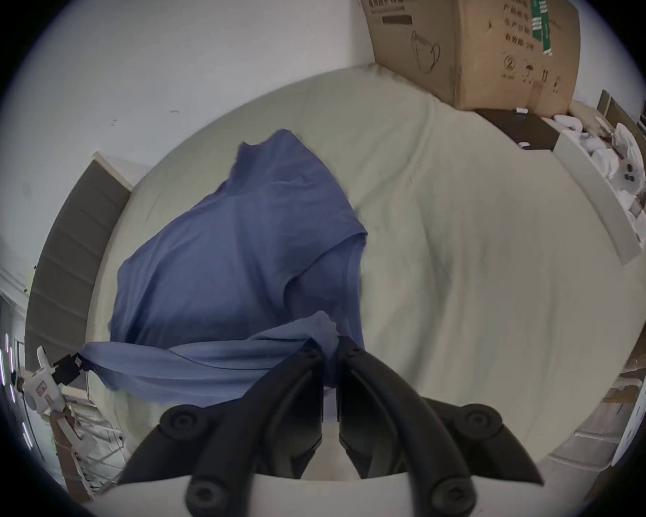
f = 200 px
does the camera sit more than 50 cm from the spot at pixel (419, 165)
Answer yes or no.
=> no
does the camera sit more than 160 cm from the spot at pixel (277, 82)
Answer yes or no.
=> no
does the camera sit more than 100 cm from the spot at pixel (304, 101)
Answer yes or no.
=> no
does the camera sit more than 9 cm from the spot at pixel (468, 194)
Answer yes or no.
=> yes
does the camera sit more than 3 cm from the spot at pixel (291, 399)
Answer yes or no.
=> yes
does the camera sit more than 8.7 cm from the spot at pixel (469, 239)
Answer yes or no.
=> yes
